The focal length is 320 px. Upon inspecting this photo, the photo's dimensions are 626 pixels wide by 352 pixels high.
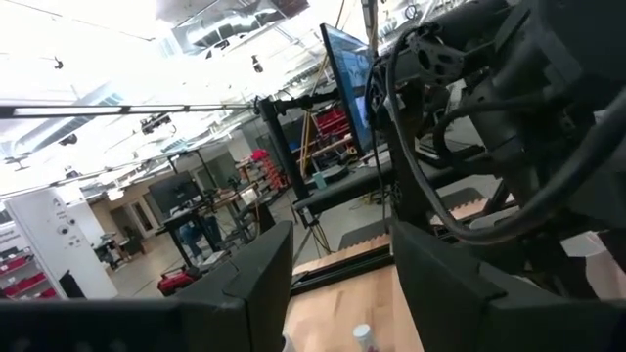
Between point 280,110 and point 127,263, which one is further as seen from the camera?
point 127,263

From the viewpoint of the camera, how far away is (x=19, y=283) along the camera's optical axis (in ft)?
11.98

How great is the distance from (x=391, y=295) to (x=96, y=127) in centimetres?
556.1

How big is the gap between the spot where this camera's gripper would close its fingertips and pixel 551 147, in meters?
0.19

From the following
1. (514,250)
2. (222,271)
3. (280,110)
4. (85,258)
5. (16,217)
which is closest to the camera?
(222,271)

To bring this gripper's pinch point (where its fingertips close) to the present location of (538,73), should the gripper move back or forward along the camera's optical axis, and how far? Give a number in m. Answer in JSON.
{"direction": "forward", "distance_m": 0.072}

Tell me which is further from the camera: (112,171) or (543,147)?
(112,171)

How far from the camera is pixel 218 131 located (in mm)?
5277

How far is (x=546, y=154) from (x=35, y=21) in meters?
4.17

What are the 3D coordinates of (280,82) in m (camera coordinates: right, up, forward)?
(-0.566, 1.540, 5.066)

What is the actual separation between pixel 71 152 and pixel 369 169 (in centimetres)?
532.4

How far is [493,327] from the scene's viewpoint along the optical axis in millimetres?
56

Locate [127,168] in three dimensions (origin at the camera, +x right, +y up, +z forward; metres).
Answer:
(-3.014, 0.163, 5.043)

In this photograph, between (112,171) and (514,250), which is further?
(112,171)

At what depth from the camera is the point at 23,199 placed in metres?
3.86

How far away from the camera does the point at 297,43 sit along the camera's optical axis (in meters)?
4.88

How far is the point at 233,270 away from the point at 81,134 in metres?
5.89

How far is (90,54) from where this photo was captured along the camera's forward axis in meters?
3.56

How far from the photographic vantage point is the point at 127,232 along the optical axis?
5020mm

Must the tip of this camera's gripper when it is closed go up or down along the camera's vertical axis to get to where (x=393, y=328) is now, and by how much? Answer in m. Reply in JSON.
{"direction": "down", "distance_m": 0.232}

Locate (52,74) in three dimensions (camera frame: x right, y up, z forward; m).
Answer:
(-2.982, 1.179, 3.547)

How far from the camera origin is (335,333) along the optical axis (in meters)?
0.59

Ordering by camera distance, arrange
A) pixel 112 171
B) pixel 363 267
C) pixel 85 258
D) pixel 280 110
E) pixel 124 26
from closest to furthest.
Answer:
pixel 363 267 < pixel 280 110 < pixel 124 26 < pixel 85 258 < pixel 112 171

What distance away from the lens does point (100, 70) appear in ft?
12.49

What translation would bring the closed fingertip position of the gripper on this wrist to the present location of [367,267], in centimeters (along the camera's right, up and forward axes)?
(11.4, -19.3, 64.9)

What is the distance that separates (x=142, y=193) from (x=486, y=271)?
5.83 m
